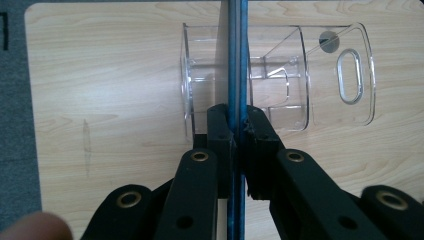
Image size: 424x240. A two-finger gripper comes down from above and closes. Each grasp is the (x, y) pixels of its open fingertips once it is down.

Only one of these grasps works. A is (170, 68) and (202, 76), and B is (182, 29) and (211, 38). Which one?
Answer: A

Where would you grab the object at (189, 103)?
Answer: [[178, 74], [195, 76]]

